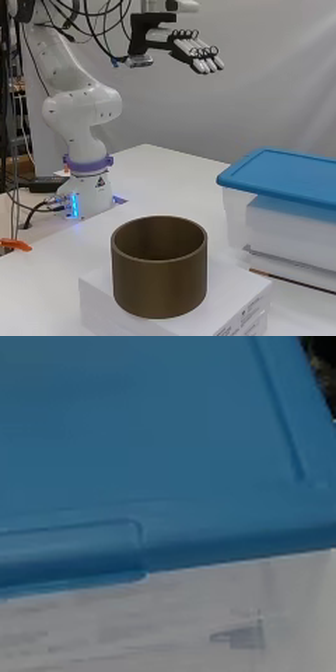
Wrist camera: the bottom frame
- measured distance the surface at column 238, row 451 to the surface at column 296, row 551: 7.0 cm
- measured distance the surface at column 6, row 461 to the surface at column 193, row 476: 10.0 cm
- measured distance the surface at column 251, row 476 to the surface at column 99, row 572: 8.8 cm
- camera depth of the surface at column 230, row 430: 40.3 cm
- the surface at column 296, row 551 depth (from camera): 34.3 cm
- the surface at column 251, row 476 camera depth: 37.0 cm
